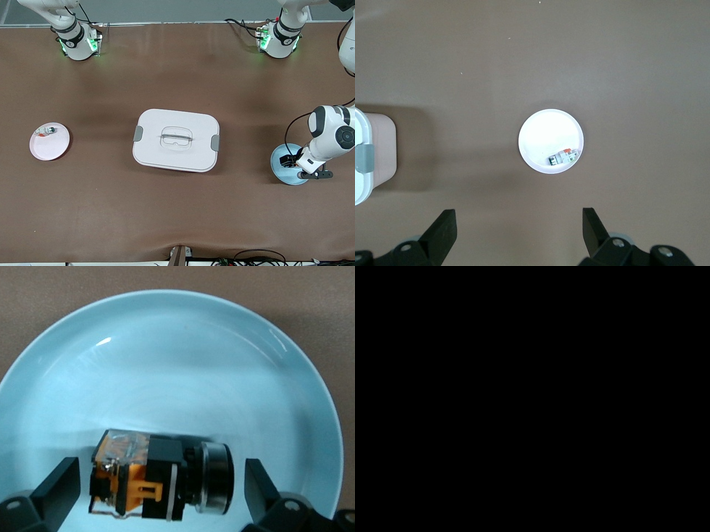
<question>State the distance between the gripper fingertips and the orange switch at (x=159, y=477).</question>
<answer>About 3.8 cm</answer>
